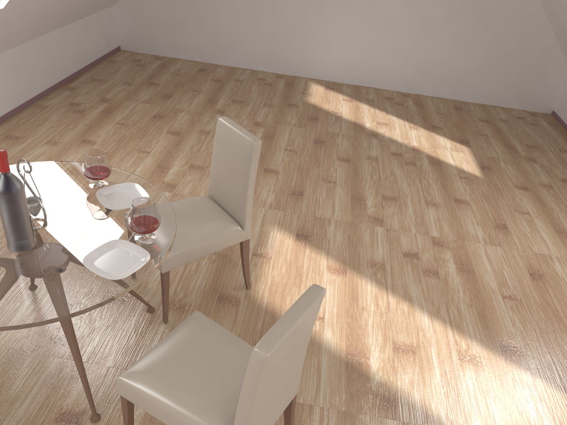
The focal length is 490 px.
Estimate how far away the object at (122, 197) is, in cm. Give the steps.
Endpoints: (98, 200), (146, 191)
Physical size ≈ 23.4 cm
Size in the image = √((146 - 98)² + (200 - 191)²) = 49 px
Depth = focal length · physical size / size in the image = 490 · 23.4 / 49 = 234.0 cm
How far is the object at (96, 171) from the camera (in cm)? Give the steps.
Endpoints: (96, 148), (96, 188)
Physical size ≈ 19.9 cm
Size in the image = 188 - 148 = 40 px
Depth = focal length · physical size / size in the image = 490 · 19.9 / 40 = 243.8 cm
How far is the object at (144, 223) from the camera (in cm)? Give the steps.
Endpoints: (144, 196), (144, 243)
Physical size ≈ 20.1 cm
Size in the image = 243 - 196 = 47 px
Depth = focal length · physical size / size in the image = 490 · 20.1 / 47 = 209.6 cm
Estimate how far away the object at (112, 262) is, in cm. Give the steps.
Endpoints: (83, 262), (150, 257)
Physical size ≈ 27.3 cm
Size in the image = √((150 - 83)² + (262 - 257)²) = 67 px
Depth = focal length · physical size / size in the image = 490 · 27.3 / 67 = 199.7 cm
